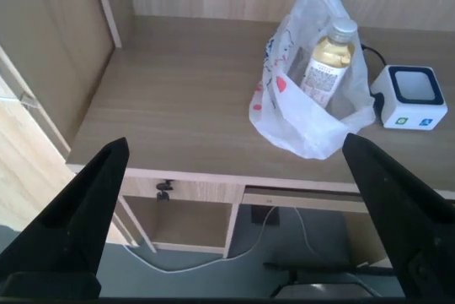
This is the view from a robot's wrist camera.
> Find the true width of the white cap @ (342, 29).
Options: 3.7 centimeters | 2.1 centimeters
3.7 centimeters
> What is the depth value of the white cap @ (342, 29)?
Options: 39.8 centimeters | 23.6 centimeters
39.8 centimeters
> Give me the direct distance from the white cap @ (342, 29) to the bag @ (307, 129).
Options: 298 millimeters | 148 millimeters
148 millimeters
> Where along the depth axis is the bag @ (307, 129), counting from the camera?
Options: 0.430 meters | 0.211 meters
0.430 meters
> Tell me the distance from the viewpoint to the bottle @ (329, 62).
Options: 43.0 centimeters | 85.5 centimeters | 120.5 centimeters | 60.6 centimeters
43.0 centimeters
